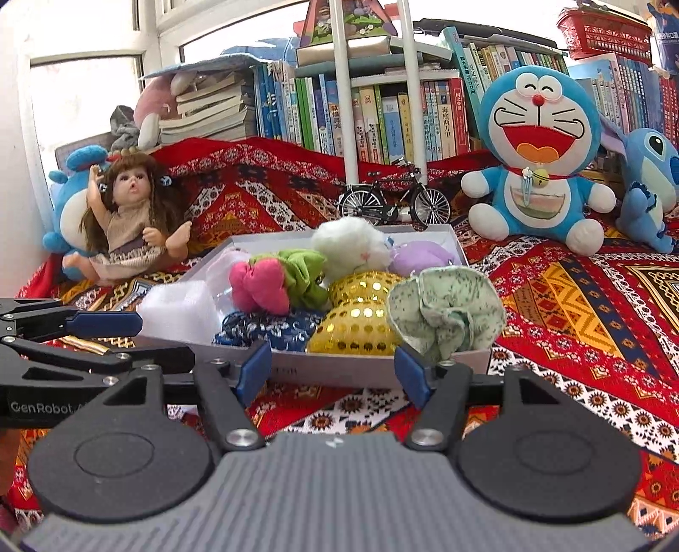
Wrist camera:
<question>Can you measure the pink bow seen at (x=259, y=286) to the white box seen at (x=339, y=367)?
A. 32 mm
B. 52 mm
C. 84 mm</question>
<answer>C. 84 mm</answer>
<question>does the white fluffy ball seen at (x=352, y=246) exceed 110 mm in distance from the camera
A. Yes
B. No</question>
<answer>A. Yes</answer>
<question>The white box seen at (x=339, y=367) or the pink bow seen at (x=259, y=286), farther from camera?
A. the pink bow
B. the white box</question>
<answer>A. the pink bow</answer>
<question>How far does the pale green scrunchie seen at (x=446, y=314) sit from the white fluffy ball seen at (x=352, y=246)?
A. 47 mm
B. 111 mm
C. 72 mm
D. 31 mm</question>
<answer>B. 111 mm</answer>
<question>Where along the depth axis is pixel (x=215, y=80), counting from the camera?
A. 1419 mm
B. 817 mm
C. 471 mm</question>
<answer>C. 471 mm</answer>
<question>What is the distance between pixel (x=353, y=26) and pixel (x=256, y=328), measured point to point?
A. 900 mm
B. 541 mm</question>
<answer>B. 541 mm</answer>
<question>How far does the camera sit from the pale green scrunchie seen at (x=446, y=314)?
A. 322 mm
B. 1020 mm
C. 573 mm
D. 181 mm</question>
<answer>D. 181 mm</answer>
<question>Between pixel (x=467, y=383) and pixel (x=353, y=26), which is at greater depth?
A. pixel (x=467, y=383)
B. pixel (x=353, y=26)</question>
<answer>B. pixel (x=353, y=26)</answer>
